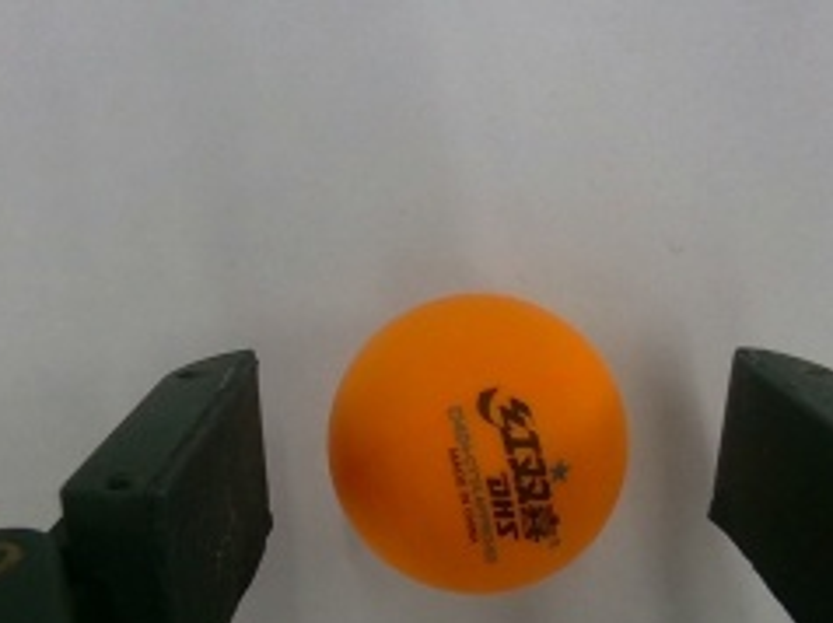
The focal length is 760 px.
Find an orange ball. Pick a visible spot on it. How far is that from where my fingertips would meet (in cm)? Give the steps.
Where the fingertips would meet: pixel (500, 464), depth ≈ 11.2 cm
Orange ball: pixel (481, 414), depth ≈ 8.6 cm
Ahead = object depth − fingertip depth = 8.6 − 11.2 = -2.6 cm
Right of the fingertips ≈ -0.4 cm
Down from the fingertips ≈ -0.7 cm
Straight-line distance = √(ahead² + right² + down²) = √((-2.6)² + (-0.4)² + (-0.7)²) = 2.7 cm
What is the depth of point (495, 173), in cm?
12.2
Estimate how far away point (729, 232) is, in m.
0.120
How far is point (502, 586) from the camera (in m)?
0.093
